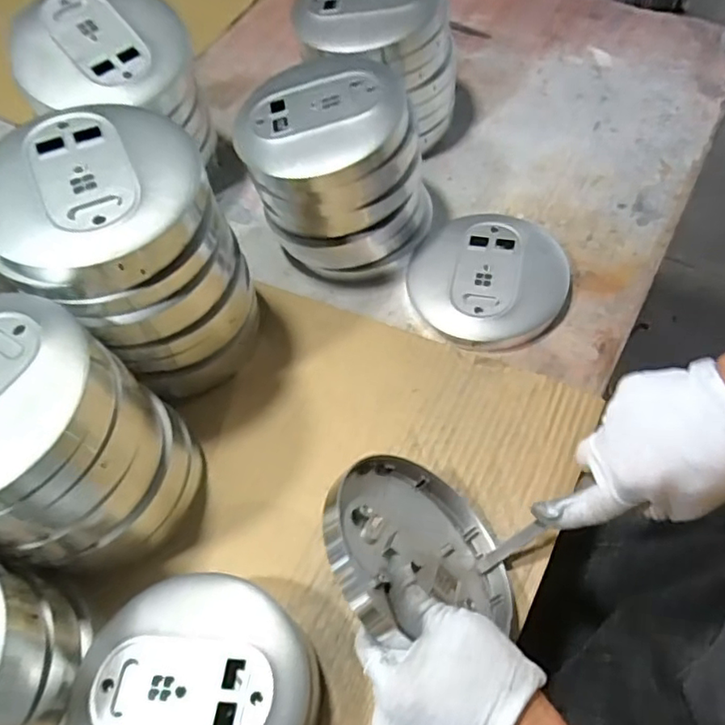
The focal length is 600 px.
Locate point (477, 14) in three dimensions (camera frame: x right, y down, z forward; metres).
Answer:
(0.138, -0.399, 0.730)

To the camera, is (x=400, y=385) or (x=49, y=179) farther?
(x=400, y=385)

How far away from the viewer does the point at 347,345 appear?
50.7 centimetres

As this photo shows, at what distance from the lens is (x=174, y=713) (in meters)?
0.325

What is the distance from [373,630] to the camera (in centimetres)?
29.9

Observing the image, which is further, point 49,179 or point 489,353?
point 489,353

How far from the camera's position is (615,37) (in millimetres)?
689

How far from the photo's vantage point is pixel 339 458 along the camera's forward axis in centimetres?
44.5

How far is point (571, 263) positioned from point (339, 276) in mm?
204

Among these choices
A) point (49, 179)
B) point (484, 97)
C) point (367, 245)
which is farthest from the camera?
point (484, 97)

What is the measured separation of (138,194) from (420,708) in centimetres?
32.3

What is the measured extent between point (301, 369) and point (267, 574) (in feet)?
0.549

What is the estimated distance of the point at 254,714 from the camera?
0.318m

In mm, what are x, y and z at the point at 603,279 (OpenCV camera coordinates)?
(211, -70, 511)

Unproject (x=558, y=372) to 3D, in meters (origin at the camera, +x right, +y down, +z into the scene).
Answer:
(0.159, 0.010, 0.468)

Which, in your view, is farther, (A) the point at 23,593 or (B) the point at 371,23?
(B) the point at 371,23

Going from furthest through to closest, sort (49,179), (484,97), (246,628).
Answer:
(484,97)
(49,179)
(246,628)

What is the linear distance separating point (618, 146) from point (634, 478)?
1.360ft

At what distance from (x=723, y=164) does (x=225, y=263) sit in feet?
4.770

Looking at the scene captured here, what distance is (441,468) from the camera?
0.435 metres

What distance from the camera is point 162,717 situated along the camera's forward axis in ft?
1.065

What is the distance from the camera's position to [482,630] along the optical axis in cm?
29.0

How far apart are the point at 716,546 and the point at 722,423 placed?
0.567 feet
